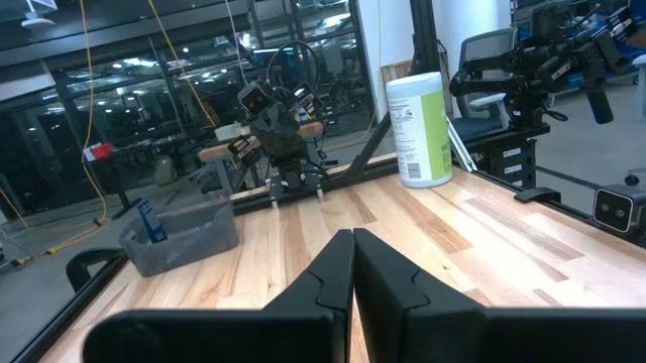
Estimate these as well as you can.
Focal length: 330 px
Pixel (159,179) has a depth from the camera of 3.92 meters.
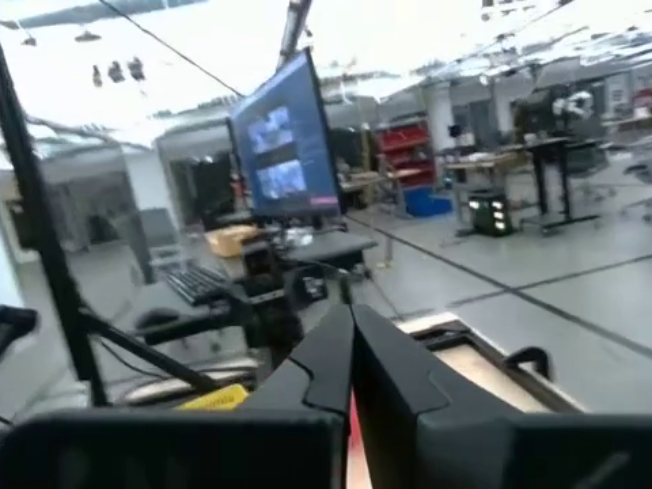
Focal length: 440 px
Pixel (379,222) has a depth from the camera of 5.10 meters.
